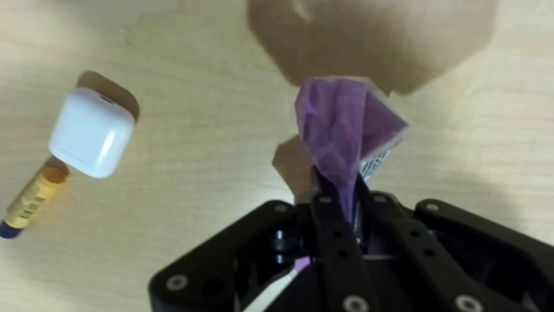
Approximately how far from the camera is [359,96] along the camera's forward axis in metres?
0.144

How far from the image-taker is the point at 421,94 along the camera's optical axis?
7.66 inches

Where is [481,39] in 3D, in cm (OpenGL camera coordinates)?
(11.5, 6.7, -18.1)

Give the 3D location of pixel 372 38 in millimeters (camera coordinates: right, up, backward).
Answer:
(55, 70, -186)

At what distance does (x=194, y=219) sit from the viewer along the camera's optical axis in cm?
23.9

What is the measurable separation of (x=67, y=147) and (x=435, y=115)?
0.773ft

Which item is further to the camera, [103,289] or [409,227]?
[103,289]

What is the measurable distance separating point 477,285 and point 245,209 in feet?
0.567

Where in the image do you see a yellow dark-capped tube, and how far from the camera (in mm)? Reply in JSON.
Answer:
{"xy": [32, 201], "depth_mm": 229}

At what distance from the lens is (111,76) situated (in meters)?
0.208

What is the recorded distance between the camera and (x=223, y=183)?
8.97 inches

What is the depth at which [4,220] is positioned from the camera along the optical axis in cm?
23.5

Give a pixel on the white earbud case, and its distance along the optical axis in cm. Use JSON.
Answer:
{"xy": [92, 132], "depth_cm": 20.1}

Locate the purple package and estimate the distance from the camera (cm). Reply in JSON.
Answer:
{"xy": [331, 126], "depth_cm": 14.6}

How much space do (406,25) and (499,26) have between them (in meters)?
0.051

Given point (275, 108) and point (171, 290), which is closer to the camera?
point (171, 290)

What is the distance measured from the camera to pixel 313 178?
15.3 cm

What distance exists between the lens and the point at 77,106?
0.650 ft

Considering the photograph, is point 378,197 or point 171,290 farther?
point 378,197

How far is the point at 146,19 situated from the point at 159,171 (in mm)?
101
